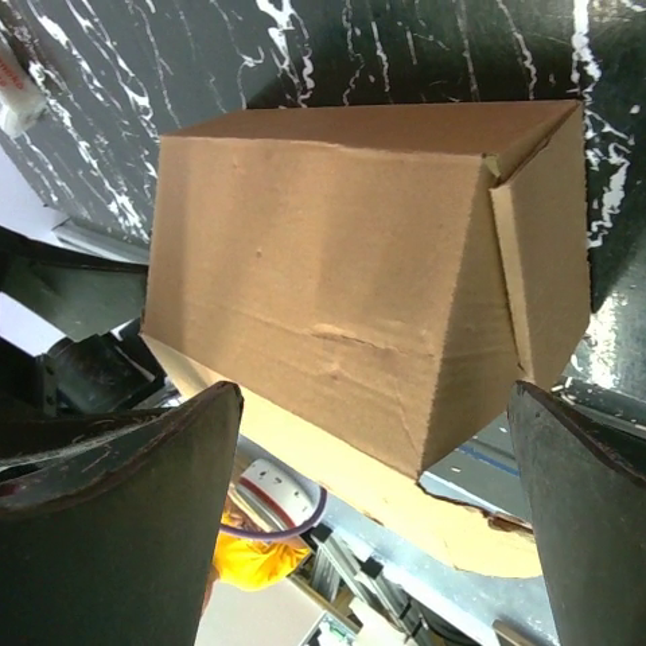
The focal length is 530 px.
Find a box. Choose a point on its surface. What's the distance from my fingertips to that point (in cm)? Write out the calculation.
Where the fingertips would meet: at (375, 397), depth ~ 14.9 cm
Box: at (369, 265), depth ~ 15.6 cm
Ahead = object depth - fingertip depth = 15.6 - 14.9 = 0.7 cm
Right of the fingertips ~ -0.2 cm
Down from the fingertips ~ -3.8 cm
Total distance = sqrt(ahead**2 + right**2 + down**2) = sqrt(0.7**2 + (-0.2)**2 + (-3.8)**2) = 3.9 cm
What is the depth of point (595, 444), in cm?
9.5
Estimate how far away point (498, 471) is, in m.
0.346
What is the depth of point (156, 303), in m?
0.247
